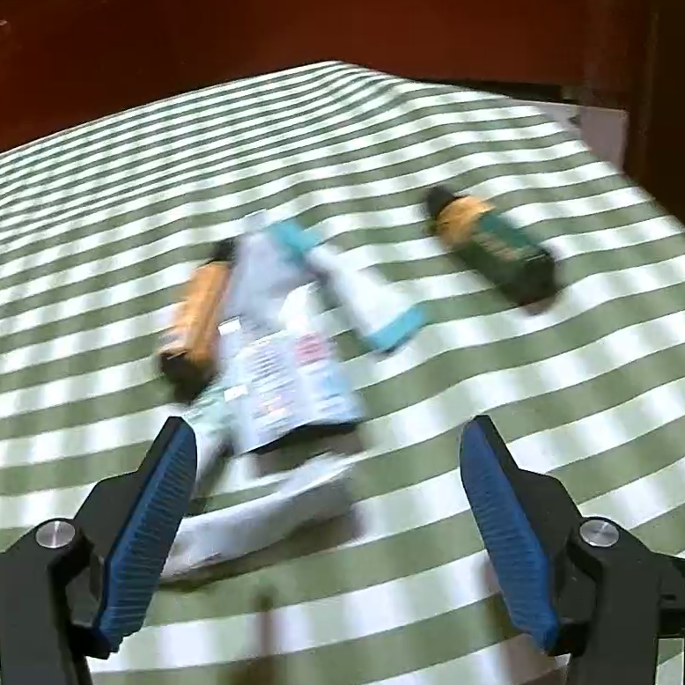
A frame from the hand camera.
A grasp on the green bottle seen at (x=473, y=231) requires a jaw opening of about 2.4cm.
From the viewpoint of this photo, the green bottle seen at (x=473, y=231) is 21.5cm away.
